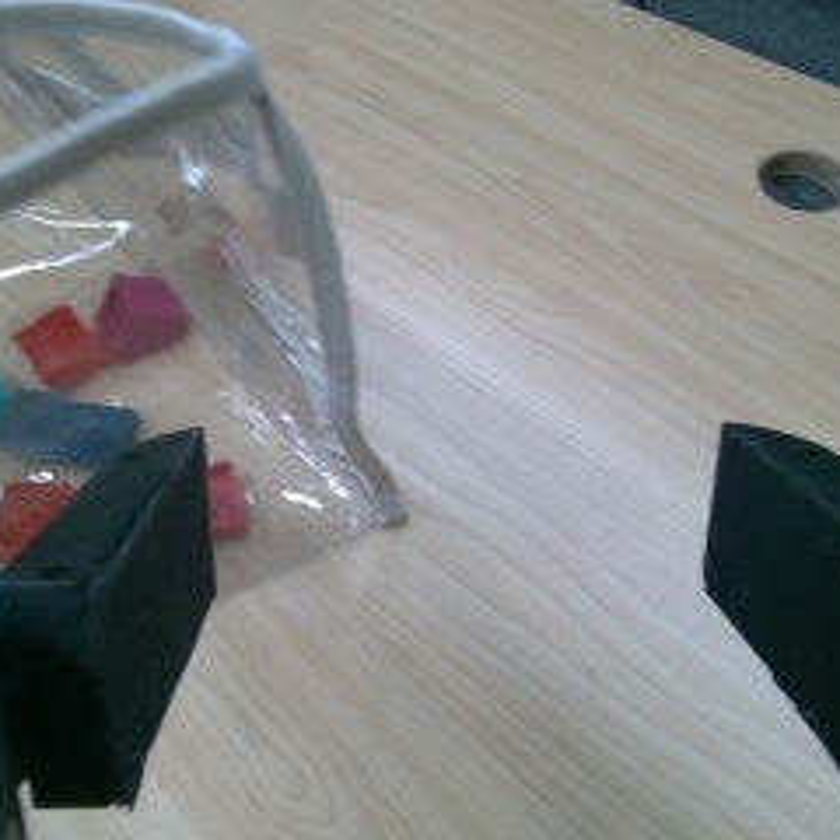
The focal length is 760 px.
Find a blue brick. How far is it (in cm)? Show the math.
Position in the image: (61, 428)
Endpoints: (61, 462), (72, 403)
Span in the image = sqrt((72 - 61)^2 + (462 - 403)^2) = 60 px
Physical span ≈ 3.0 cm
Depth = focal length * physical span / span in the image = 760 * 3.0 / 60 = 38.0 cm
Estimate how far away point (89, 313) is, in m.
0.404
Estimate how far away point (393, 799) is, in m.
0.269
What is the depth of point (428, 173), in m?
0.440
